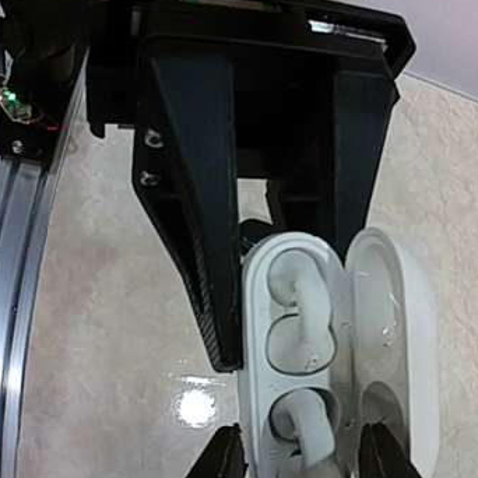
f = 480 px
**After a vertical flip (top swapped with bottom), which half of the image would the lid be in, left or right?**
Right

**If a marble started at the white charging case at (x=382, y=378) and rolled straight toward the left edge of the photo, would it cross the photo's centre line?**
Yes

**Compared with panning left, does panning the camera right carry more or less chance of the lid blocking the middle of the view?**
More

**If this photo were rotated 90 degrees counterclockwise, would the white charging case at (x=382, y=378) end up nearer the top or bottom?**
Top

